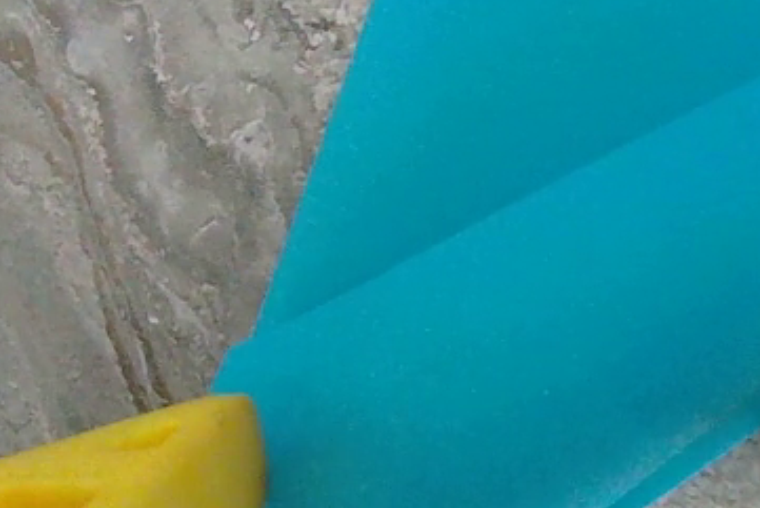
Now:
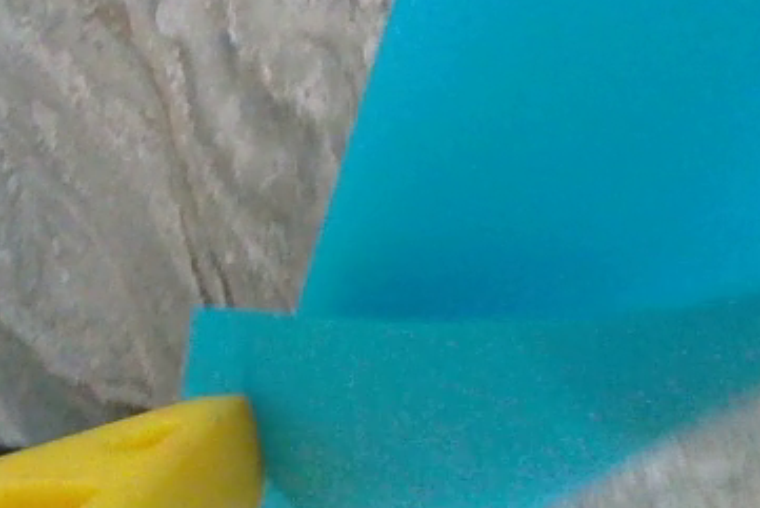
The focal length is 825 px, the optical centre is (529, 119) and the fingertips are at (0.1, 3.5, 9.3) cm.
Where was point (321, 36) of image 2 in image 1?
[264, 77]
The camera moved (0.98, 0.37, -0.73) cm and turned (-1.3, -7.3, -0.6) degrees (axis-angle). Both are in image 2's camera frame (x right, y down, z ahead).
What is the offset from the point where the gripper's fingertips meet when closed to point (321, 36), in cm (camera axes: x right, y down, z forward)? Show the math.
Match in image 1: (264, 77)
Lens distortion: small
Corrected for the turn = (264, 77) rotated by (1.3, 7.3, 0.6) degrees = (376, 58)
Parallax in x = 376 − 321 = 55 px
Pixels from centre = 376 − 529 = -153 px
Depth = (focal length × move right − pixels from centre × move ahead) ÷ parallax = (825 × 0.98 − (-153) × (-0.73)) ÷ 55 = (808.5 − 111.69) ÷ 55 = 696.81 ÷ 55 = 12.7 cm
Right of the camera = (x − centre x) × depth ÷ focal length = (321 − 529) × 12.7 ÷ 825 = -3.2 cm
Down from the camera = (y − centre y) × depth ÷ focal length = (36 − 119) × 12.7 ÷ 825 = -1.3 cm
From the fingertips = (right, down, depth) − fingertips = (-3.2, -1.3, 12.7) − (0.1, 3.5, 9.3) = (-3.3, -4.8, 3.4) cm
Is that point where the fingertips would close? no
